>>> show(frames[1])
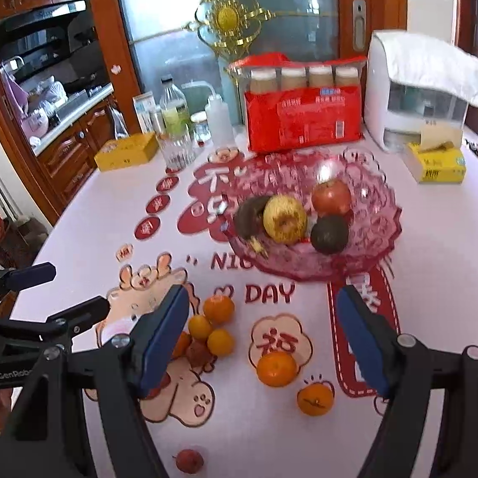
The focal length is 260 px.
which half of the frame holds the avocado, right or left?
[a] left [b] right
[b] right
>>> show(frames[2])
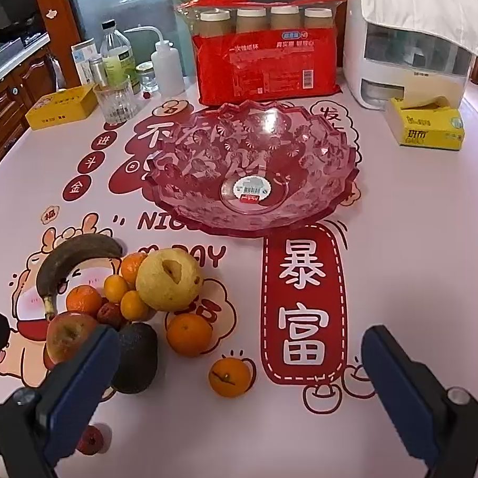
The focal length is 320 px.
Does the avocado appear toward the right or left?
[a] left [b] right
[a] left
